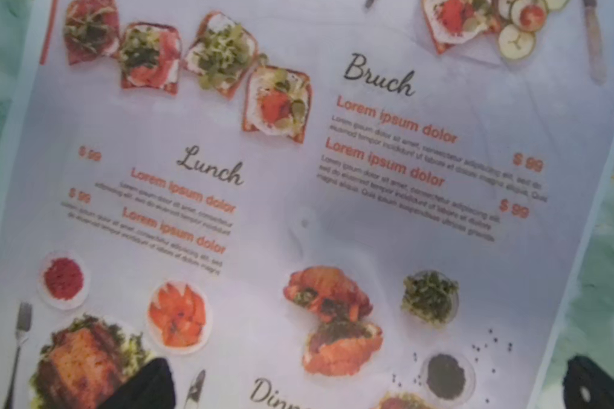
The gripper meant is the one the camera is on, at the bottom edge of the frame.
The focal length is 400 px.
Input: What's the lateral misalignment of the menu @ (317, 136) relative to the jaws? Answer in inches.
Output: left 0.6 in
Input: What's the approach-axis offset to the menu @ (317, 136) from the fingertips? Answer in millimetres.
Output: approx. 65 mm
